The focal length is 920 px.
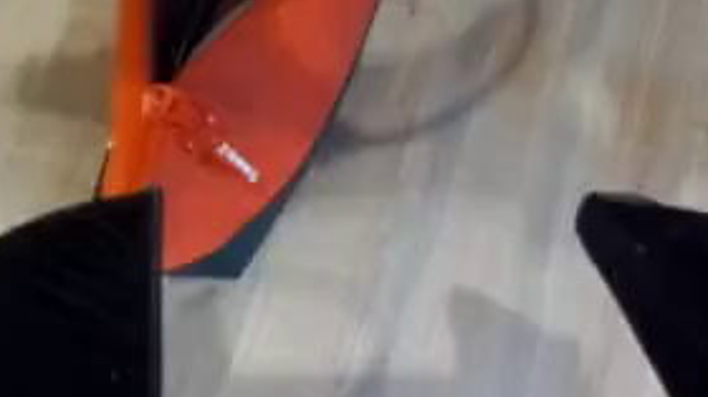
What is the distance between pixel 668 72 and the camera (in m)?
0.46

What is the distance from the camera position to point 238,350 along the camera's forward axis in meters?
0.41

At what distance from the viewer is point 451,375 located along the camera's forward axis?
0.41 metres

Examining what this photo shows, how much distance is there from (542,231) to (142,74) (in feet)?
0.65

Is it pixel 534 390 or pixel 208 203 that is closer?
pixel 208 203

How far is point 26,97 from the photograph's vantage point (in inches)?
17.00

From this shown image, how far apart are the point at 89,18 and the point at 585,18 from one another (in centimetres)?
23.9

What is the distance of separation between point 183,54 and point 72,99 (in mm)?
119

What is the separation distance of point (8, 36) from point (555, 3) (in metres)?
0.27

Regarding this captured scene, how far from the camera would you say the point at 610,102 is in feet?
1.48

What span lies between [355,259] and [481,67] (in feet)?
0.36

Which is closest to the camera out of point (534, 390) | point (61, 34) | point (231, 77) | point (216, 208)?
point (231, 77)

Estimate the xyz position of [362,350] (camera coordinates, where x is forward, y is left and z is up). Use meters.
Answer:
(0.414, -0.002, -0.065)

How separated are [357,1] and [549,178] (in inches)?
4.96

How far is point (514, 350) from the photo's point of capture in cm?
41.9

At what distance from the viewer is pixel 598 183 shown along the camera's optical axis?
1.448 ft

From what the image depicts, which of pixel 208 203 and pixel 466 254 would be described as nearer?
pixel 208 203

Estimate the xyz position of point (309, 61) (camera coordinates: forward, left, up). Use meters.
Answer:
(0.370, 0.018, 0.055)

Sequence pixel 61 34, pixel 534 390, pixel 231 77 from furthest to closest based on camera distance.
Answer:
1. pixel 61 34
2. pixel 534 390
3. pixel 231 77

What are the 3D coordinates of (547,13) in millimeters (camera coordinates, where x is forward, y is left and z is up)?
(462, -90, 88)

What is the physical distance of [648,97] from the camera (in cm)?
45.3

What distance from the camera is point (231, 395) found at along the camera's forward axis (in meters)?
0.40
